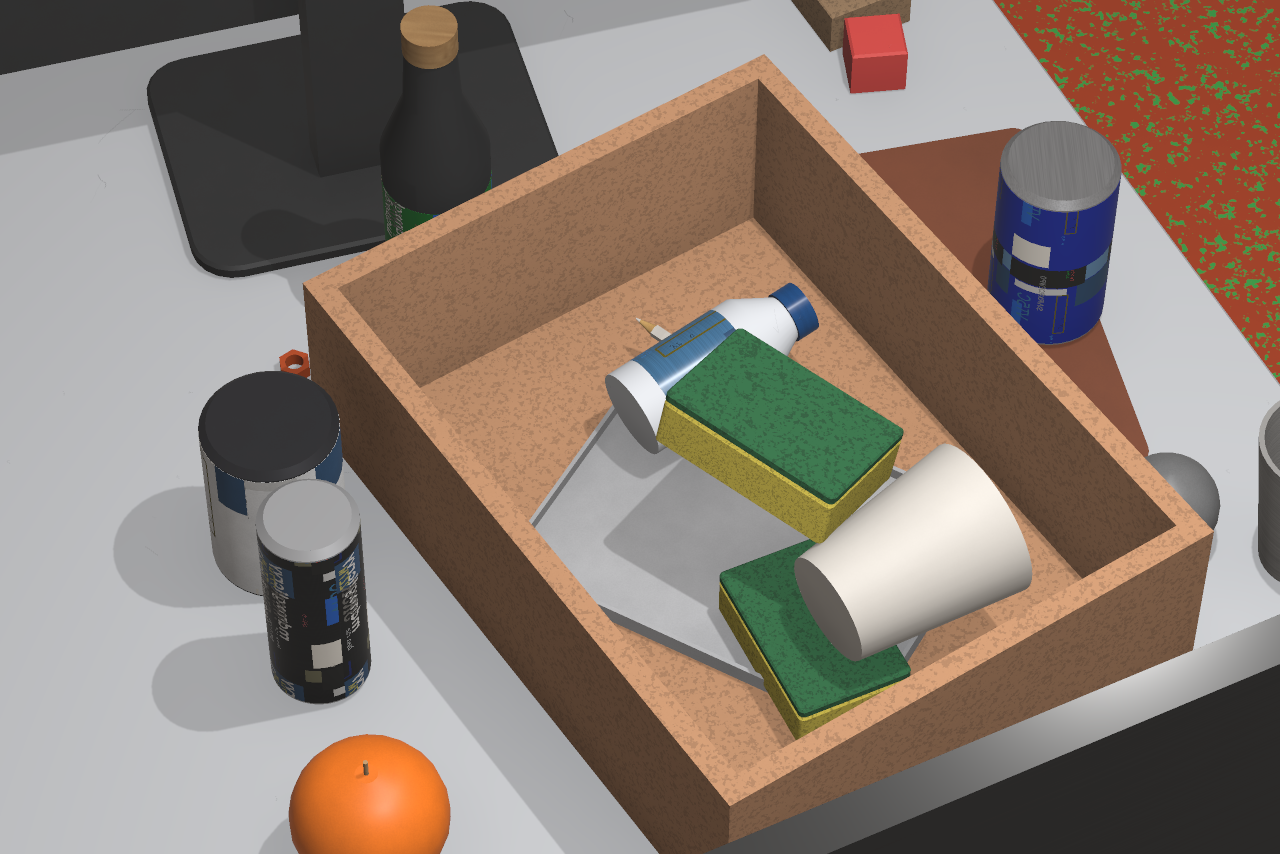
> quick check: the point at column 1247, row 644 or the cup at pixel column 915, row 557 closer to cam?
point at column 1247, row 644
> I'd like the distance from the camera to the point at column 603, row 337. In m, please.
2.45
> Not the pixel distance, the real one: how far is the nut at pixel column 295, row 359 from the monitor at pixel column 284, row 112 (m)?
0.18
